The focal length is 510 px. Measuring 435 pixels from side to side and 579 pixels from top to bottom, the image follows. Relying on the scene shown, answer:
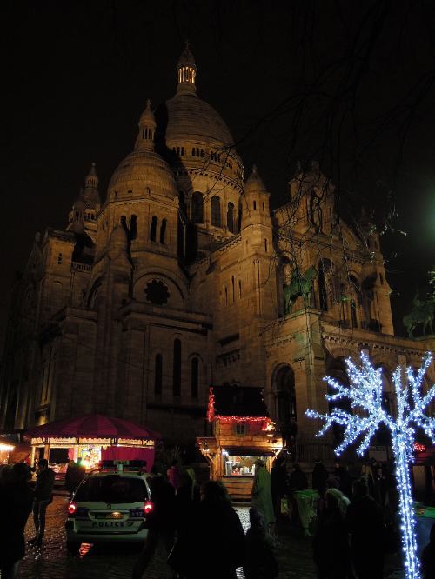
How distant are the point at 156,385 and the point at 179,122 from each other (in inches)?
1430

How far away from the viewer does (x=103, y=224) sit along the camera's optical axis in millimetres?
47531

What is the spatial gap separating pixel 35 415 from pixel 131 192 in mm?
21147

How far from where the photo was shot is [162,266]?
44.8 metres

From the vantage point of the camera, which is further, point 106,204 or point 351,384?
point 106,204

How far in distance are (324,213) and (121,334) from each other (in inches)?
732

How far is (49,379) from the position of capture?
40.4 m

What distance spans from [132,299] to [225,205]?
20.8 m

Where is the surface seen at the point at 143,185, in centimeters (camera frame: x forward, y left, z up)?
(4681, 677, 957)

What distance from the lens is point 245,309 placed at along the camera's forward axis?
37219 millimetres

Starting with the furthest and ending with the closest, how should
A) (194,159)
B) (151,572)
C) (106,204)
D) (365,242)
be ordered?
(194,159)
(106,204)
(151,572)
(365,242)

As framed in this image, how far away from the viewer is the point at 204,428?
3828 cm

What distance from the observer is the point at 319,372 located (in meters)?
30.3

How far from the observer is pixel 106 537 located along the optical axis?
11102 millimetres

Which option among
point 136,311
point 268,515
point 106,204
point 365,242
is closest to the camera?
point 365,242

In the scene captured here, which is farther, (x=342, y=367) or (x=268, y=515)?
(x=342, y=367)

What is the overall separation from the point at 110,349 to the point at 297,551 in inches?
1096

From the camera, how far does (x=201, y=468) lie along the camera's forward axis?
30047 millimetres

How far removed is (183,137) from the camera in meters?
59.8

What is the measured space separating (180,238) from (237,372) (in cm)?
1782

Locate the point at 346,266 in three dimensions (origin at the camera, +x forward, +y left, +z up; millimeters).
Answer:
(7098, -1804, 322)

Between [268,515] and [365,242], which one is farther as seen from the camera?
[268,515]

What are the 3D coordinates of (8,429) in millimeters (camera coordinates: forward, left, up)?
(42562, 17516, -11762)
